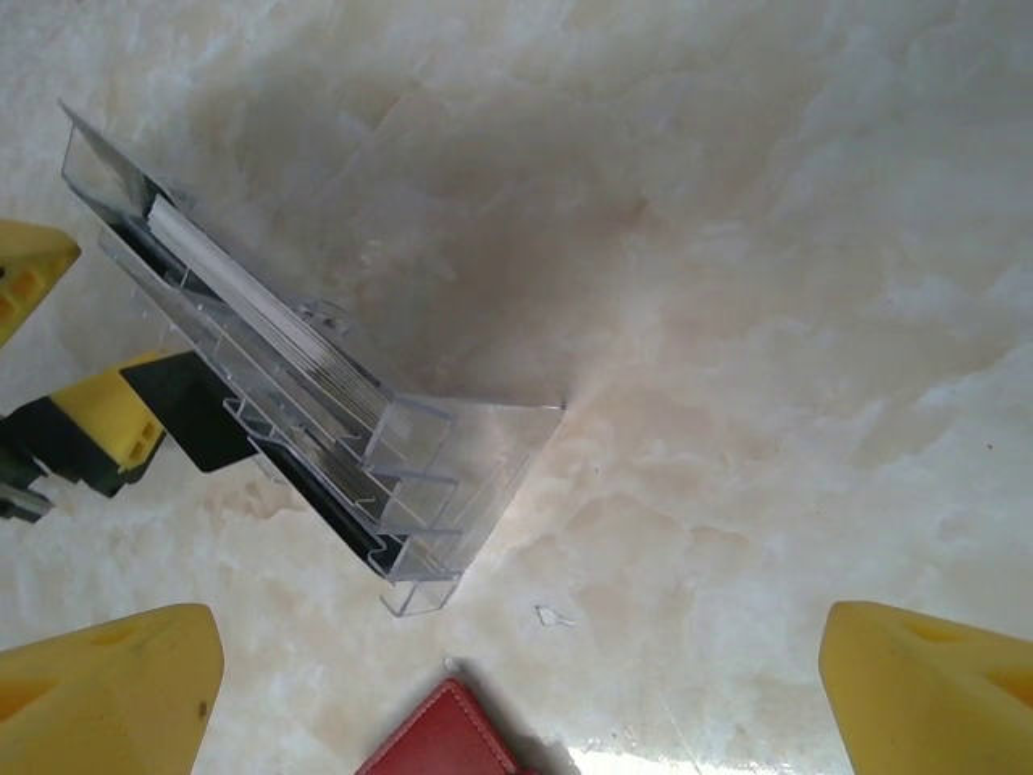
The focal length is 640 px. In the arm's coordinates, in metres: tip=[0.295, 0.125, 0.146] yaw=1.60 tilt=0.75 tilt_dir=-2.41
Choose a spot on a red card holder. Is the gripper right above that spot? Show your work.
Red card holder: at (446, 738)
Where the gripper would land: (729, 532)
Error right in the image ≈ -0.106 m
Error up in the image ≈ -0.084 m
Image right, in the arm's axes = (cos(yaw), sin(yaw)) = (cos(1.60), sin(1.60)) = (-0.029, 1.000)
Image up, in the arm's axes = (-sin(yaw), cos(yaw)) = (-1.000, -0.029)
Move = error right × image right + error up × image up = -0.106 × (-0.029, 1.000) + (-0.084) × (-1.000, -0.029) = (0.087, -0.104) m
Target = tip + move = (0.295, 0.125) + (0.087, -0.104) = (0.382, 0.021) m
Distance to move = √(0.087² + (-0.104)²) = 0.136 m
Lined up (within 0.02 m)? 0.136 ≥ 0.02, so no
